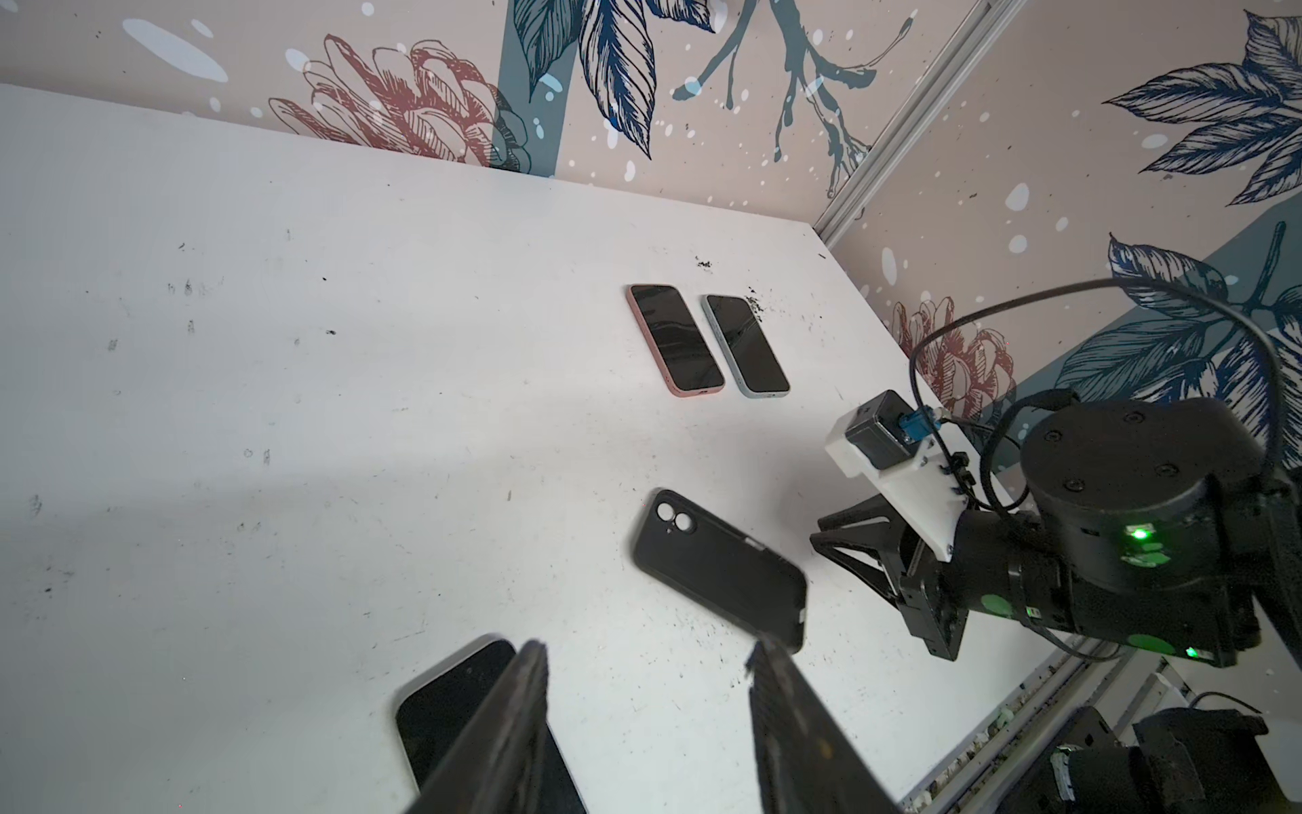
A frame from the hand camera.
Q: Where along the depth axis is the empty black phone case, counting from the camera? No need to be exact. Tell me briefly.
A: From the lens, the empty black phone case is about 0.39 metres away.
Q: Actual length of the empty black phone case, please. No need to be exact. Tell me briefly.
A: The actual length of the empty black phone case is close to 0.17 metres.
